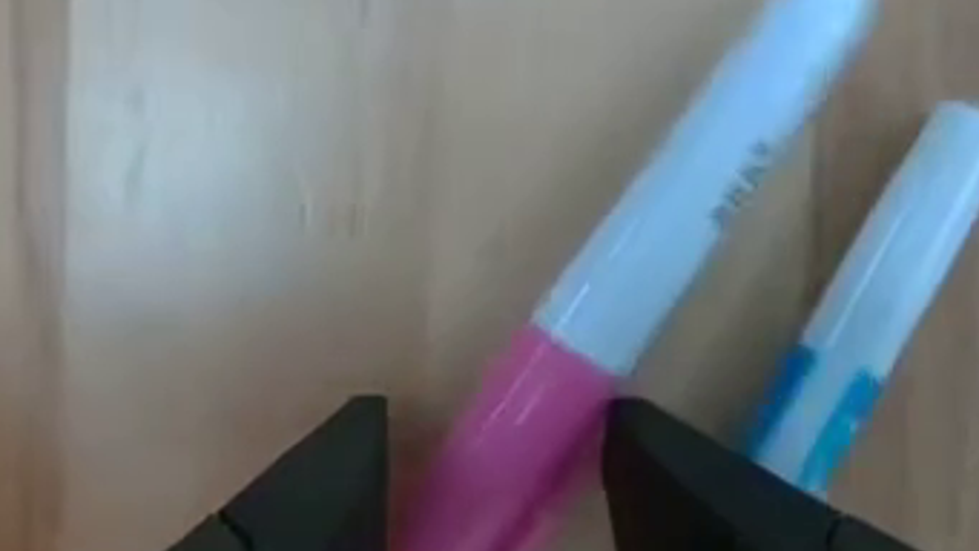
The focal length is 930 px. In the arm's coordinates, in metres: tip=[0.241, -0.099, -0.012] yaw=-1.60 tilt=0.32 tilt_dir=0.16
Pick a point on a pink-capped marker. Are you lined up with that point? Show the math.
Pink-capped marker: pixel (647, 288)
Where the gripper would land: (505, 444)
Offset right in the picture ≈ 0.015 m
Offset up in the picture ≈ 0.019 m
Picture right, in the arm's axes = (cos(yaw), sin(yaw)) = (cos(-1.60), sin(-1.60)) = (-0.029, -1.000)
Picture up, in the arm's axes = (-sin(yaw), cos(yaw)) = (1.000, -0.029)
Move = offset right × picture right + offset up × picture up = 0.015 × (-0.029, -1.000) + 0.019 × (1.000, -0.029) = (0.019, -0.016) m
Target = tip + move = (0.241, -0.099) + (0.019, -0.016) = (0.260, -0.115) m
Length of the move = √(0.019² + (-0.016)²) = 0.025 m
Lined up (within 0.02 m)? 0.025 ≥ 0.02, so no
